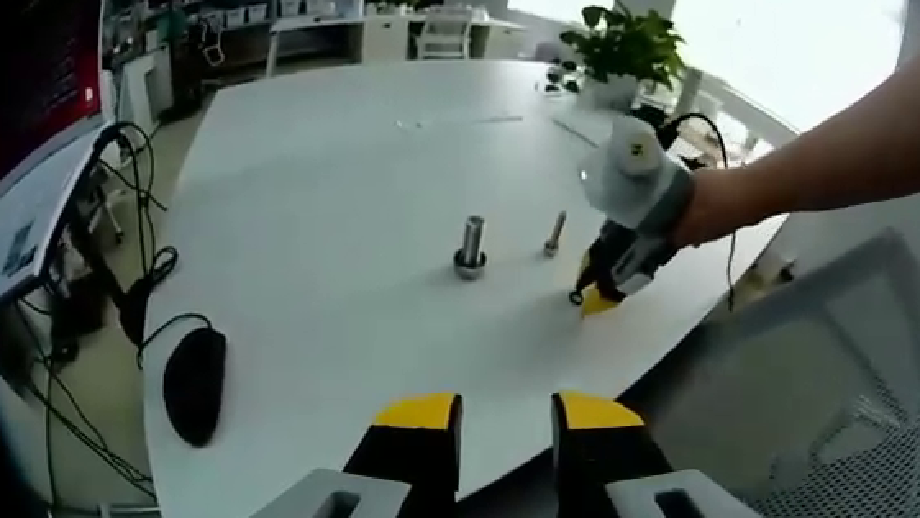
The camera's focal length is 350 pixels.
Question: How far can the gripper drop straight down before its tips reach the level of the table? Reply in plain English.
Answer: The tool tip's height over the table is 16.1 cm.

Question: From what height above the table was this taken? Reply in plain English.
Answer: The camera is 27.9 cm above the table.

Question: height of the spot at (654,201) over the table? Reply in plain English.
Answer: Measured up from the table, the spot at (654,201) is at 16.6 cm.

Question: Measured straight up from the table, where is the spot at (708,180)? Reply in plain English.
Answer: The spot at (708,180) is 18.7 cm above the table.

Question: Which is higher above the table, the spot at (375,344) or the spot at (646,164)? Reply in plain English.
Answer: Of the spot at (375,344) and the spot at (646,164), the spot at (646,164) is higher.

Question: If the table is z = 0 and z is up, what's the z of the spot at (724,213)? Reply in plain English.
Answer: The spot at (724,213) is 17.2 cm above the table.

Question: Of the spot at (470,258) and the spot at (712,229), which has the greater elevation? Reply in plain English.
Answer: The one that's higher is the spot at (712,229).

